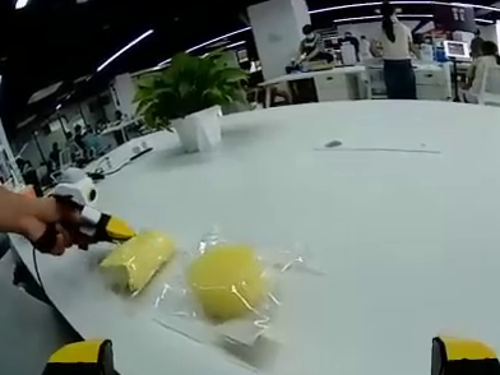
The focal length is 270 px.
In OpenGL-style texture coordinates with v = 0 at the bottom of the image, which has the smaller v, the round yellow silicone block at (226,279) or the potted plant at (181,98)? Format: JSON
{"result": "the round yellow silicone block"}

To stop the flatter yellow block at (144,254) from being pushed sideways into the round yellow silicone block at (226,279), which side of the flatter yellow block at (144,254) should a stopper go on, right or left, as the camera sees it? Format: JSON
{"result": "right"}

For someone facing the camera, would it be right to tell them the flatter yellow block at (144,254) is on their left compared to the round yellow silicone block at (226,279)? Format: JSON
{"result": "no"}

To get the round yellow silicone block at (226,279) sharp after focusing on the potted plant at (181,98), would the focus have to move farther out? Format: JSON
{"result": "no"}

